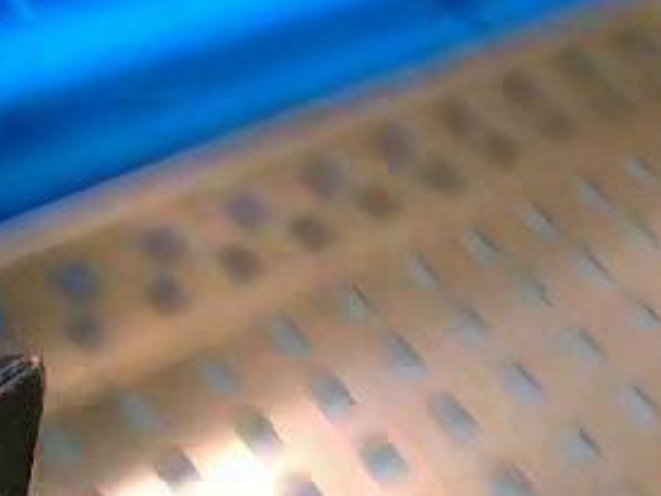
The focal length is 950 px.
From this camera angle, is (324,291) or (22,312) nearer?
(22,312)

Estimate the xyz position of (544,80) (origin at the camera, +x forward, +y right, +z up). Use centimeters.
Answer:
(19.5, 4.2, 3.3)

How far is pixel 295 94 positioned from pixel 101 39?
0.041m

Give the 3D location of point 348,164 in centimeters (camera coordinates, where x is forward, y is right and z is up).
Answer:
(17.4, 0.3, 1.5)

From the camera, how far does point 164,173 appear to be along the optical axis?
154 millimetres

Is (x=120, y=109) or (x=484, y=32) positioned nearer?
(x=120, y=109)

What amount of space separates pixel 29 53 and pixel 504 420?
9.6cm

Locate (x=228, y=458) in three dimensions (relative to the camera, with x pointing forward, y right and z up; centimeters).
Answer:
(15.3, -1.7, -3.5)

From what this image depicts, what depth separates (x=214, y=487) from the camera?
15.0 cm

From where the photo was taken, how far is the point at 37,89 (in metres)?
0.130

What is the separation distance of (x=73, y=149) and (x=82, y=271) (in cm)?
1.9

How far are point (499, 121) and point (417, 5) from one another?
0.107 ft

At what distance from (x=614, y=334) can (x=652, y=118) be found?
0.061 metres

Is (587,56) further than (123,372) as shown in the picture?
Yes

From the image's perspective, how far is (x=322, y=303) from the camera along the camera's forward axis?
175 millimetres

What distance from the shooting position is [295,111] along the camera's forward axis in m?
0.168

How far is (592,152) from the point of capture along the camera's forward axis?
0.204m

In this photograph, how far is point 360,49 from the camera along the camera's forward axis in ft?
0.559

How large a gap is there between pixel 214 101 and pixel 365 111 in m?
0.028

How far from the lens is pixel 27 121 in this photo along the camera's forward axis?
139 millimetres

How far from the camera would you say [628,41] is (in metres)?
0.204
